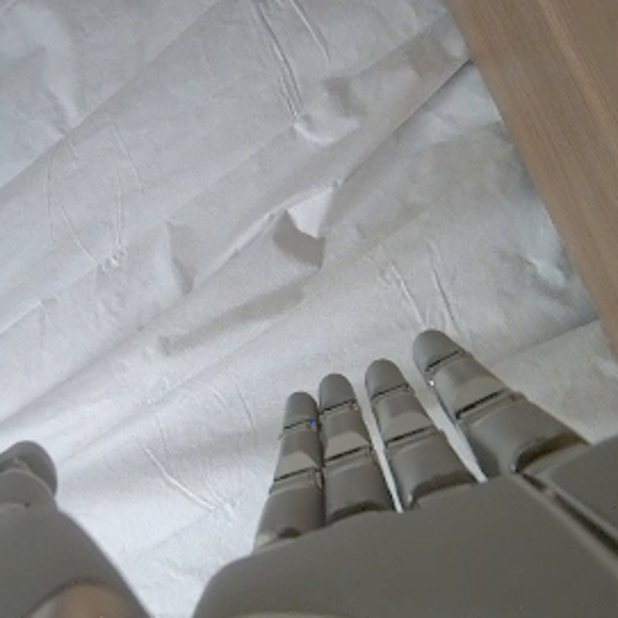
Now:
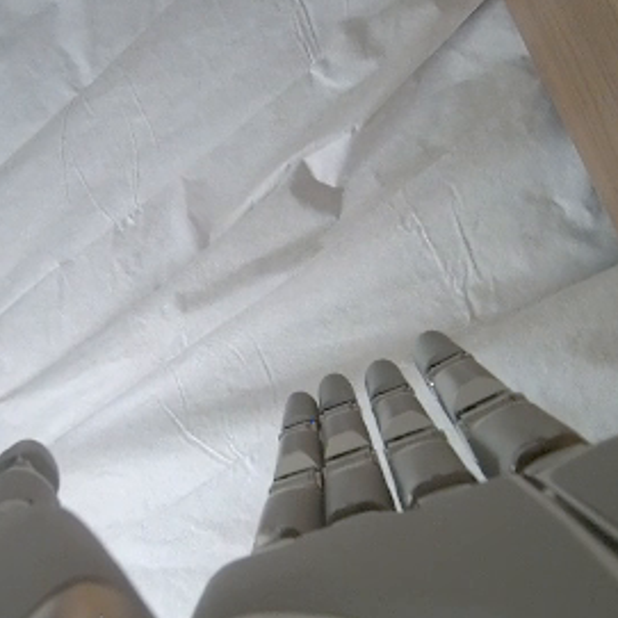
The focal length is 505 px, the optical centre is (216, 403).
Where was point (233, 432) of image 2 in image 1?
[214, 476]
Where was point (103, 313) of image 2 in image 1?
[85, 352]
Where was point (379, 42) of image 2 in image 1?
[360, 101]
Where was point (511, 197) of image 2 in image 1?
[487, 254]
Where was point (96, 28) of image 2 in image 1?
[85, 73]
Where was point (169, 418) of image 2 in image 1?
[150, 460]
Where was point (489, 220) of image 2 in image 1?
[465, 275]
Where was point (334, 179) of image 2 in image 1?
[316, 230]
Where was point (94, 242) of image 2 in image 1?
[77, 282]
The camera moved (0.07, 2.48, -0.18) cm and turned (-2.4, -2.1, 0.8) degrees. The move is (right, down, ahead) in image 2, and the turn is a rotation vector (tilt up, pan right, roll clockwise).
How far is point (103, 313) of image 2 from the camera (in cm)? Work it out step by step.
Same point in image 1: (85, 352)
Lens distortion: small, but non-square pixels can throw off triangulation
Estimated depth ~ 74.7 cm
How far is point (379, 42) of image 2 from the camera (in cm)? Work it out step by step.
Same point in image 1: (360, 101)
Lens distortion: small, but non-square pixels can throw off triangulation
Estimated depth ~ 59.4 cm
